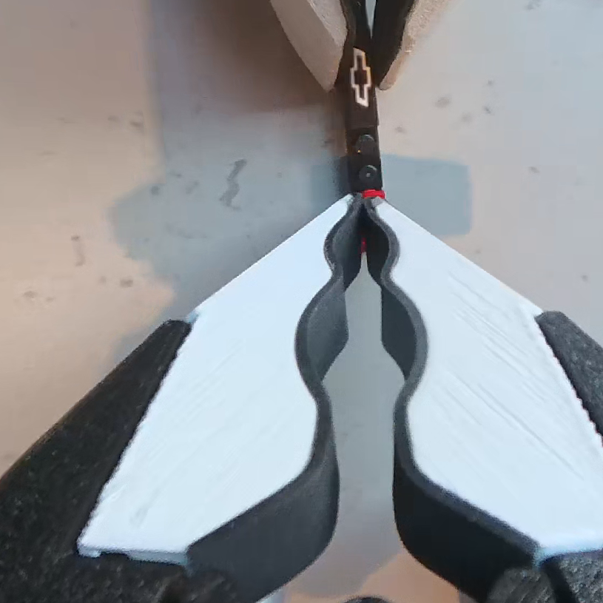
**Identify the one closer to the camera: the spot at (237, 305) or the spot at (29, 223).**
the spot at (237, 305)

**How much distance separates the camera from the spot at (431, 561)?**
7.6 centimetres

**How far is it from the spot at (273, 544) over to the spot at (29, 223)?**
12.3 centimetres

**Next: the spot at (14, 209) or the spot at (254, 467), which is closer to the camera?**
the spot at (254, 467)

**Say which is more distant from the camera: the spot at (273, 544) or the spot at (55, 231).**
the spot at (55, 231)

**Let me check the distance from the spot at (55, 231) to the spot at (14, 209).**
1.1 centimetres

